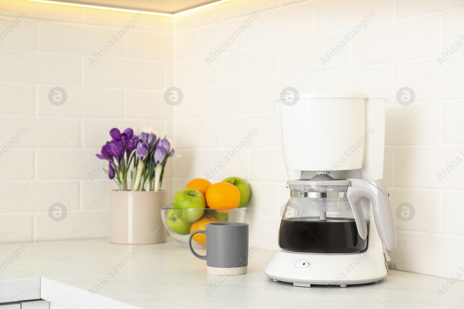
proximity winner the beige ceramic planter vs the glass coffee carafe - the glass coffee carafe
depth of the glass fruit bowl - 165 cm
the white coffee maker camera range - 131 cm
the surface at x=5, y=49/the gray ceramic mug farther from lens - the surface at x=5, y=49
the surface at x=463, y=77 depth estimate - 136 cm
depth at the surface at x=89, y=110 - 184 cm
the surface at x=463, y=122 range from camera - 136 cm
